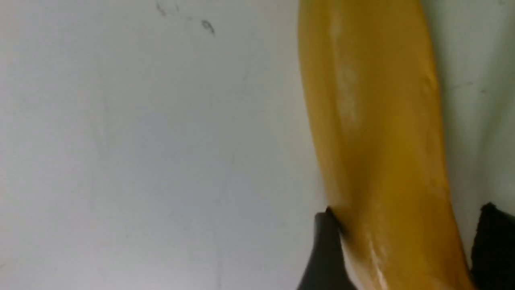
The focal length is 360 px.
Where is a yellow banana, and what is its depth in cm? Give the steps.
Pixel: (374, 120)
Endpoints: (317, 156), (443, 135)
Size in pixels = sqrt((443 - 317)^2 + (156 - 135)^2) = 128 px
Physical size ≈ 3.8 cm
Distance = focal length * physical size / size in pixels = 360 * 3.8 / 128 = 10.7 cm
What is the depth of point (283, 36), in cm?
11.6
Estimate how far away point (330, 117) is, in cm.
10.7
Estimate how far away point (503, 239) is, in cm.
9.6
